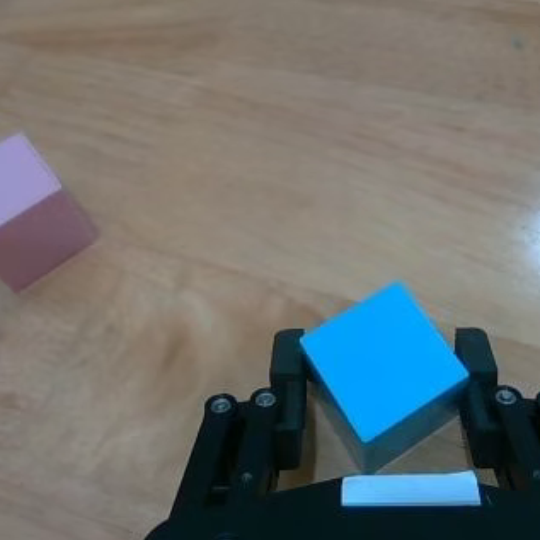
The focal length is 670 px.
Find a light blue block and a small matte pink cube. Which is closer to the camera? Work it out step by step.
Light blue block: pixel (390, 377), depth: about 15.7 cm
Small matte pink cube: pixel (4, 201), depth: about 19.5 cm
Comparison: 15.7 < 19.5
Closer to the camera: light blue block
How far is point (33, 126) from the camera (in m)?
0.254
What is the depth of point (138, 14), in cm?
29.1
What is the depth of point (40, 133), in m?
0.252
